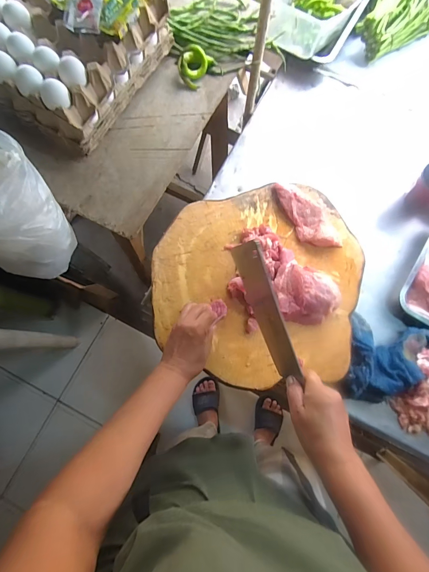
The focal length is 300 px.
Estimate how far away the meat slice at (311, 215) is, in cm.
60.5
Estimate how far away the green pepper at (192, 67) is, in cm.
60.4
